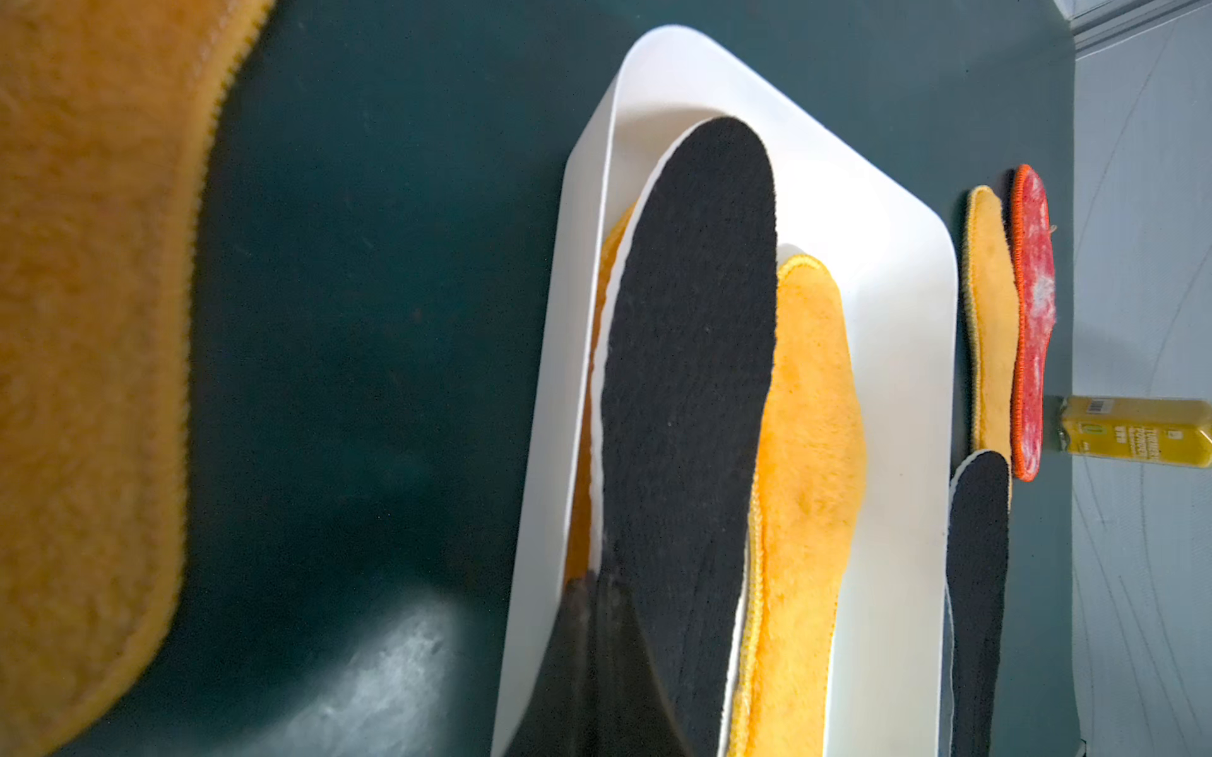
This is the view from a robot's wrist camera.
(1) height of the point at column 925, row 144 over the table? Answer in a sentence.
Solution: It's 0.000 meters up.
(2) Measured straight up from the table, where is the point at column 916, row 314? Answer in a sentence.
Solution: It's 0.031 meters up.
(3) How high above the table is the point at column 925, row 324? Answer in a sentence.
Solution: It's 0.034 meters up.
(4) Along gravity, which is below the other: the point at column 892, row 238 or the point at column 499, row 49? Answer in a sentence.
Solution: The point at column 499, row 49 is lower.
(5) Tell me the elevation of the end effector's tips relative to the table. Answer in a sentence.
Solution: I'd estimate 0.036 meters.
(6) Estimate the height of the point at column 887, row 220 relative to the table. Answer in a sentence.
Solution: Its height is 0.031 meters.
